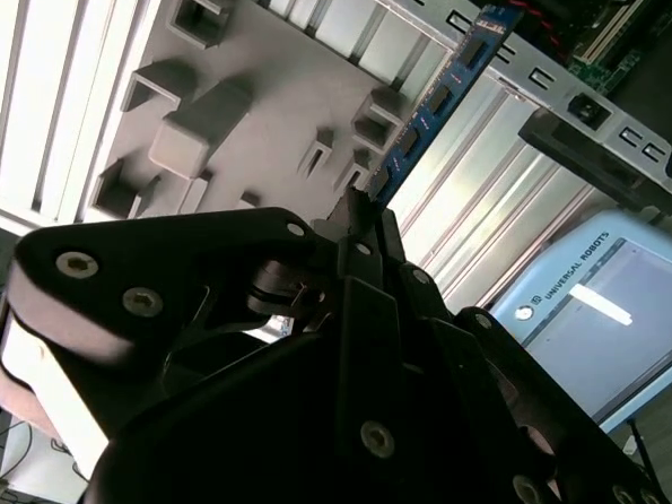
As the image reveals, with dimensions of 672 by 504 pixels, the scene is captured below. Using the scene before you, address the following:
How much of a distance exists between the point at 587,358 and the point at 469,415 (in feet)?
1.551

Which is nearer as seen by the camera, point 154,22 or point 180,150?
point 180,150

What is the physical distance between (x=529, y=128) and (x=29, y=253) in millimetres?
241

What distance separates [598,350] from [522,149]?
0.241 meters

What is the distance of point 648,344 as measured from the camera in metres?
0.469

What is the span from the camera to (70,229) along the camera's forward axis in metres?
0.081

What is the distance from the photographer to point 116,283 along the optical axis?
0.076 meters

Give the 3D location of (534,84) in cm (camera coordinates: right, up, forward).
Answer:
(8.7, 7.3, 19.5)

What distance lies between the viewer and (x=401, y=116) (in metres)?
0.342

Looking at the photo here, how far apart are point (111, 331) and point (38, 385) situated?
2.2 cm

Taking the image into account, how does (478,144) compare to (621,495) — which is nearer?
(621,495)

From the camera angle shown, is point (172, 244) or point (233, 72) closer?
point (172, 244)

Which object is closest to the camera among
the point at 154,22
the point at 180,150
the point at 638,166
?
the point at 638,166

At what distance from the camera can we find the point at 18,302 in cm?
7.3

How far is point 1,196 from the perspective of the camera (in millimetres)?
421

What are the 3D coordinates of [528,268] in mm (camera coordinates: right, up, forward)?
(176, -15, 411)

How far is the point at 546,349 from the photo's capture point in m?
0.461

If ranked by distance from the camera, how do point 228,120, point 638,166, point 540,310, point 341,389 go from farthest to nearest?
point 540,310, point 228,120, point 638,166, point 341,389

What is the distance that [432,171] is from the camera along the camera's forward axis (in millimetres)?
395

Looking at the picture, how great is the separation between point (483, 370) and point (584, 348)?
1.458 feet

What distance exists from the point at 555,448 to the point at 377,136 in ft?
0.925

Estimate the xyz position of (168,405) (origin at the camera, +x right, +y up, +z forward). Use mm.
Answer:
(-24, -22, 64)

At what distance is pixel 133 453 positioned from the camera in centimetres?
5.6
